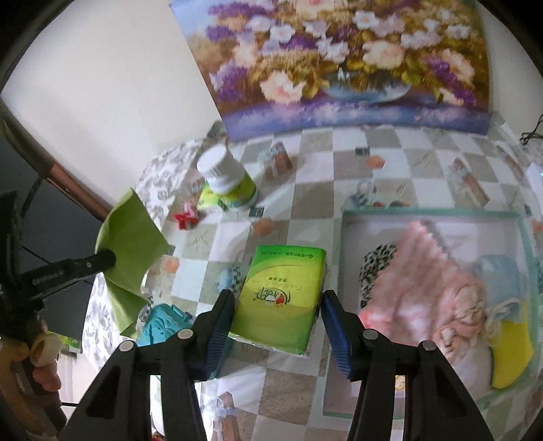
please estimate depth for pixel (182, 324)
Give it in mm. Digits only. Answer: 183
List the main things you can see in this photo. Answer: Patterned surface, black grippers, bin of fabrics, green items, floral panel
depth from camera for pixel (359, 93)
Give it in mm. Digits only. Answer: 290
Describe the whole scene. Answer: Black gripper jaws reach over a table covered with a floral patchwork pattern, and another gripper comes in from the left. Several colourful items are on the table, including an open bin of fabrics. A panel with a floral picture stands at the back.
Along the viewing direction, how far away is the point at (228, 185), in mm? Digits only. Answer: 280
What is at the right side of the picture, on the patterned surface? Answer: It is a pale, open rectangular bin with crumpled fabrics inside.
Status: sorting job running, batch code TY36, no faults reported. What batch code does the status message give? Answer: The batch code is TY36.
